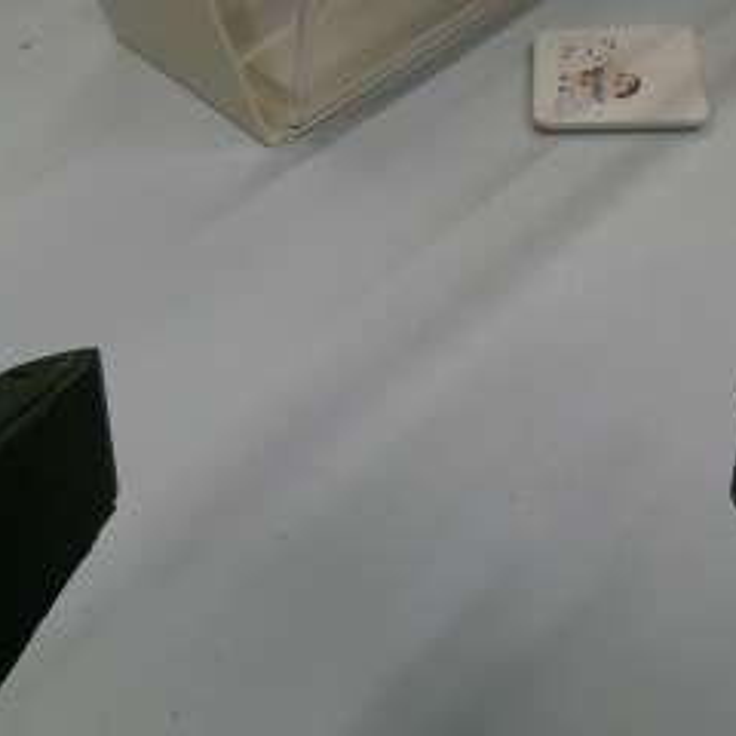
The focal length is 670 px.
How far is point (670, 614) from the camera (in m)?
0.146
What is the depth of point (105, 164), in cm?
25.9
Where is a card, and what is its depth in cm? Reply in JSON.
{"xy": [614, 75], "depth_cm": 24.1}
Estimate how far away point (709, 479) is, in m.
0.161
